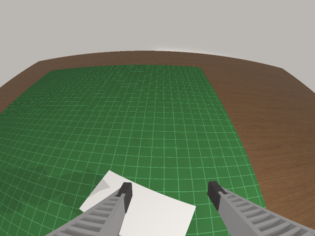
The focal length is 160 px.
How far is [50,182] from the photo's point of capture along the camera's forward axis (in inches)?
10.28

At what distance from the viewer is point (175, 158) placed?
333 mm

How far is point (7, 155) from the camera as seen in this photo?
0.29 m

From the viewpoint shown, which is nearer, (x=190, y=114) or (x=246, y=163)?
(x=246, y=163)

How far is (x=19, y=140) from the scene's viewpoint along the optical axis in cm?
34.4

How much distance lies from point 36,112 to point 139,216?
53.3 cm

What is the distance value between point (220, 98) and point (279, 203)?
1615mm

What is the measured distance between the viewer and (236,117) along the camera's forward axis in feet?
5.77

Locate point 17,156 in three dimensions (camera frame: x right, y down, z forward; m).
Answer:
(-0.387, 0.108, 0.297)

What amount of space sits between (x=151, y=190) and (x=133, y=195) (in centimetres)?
2.9

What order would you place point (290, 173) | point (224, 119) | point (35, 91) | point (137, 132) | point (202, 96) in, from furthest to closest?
point (290, 173)
point (35, 91)
point (202, 96)
point (224, 119)
point (137, 132)

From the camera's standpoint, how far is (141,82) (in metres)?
0.63

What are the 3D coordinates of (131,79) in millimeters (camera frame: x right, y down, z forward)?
(-113, -167, 658)

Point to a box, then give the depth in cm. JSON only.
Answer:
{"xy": [145, 209], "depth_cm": 19.5}

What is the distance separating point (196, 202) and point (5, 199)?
428mm

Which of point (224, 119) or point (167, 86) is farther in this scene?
point (167, 86)

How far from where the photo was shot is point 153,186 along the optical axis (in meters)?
0.28

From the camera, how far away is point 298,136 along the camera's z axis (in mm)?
1456
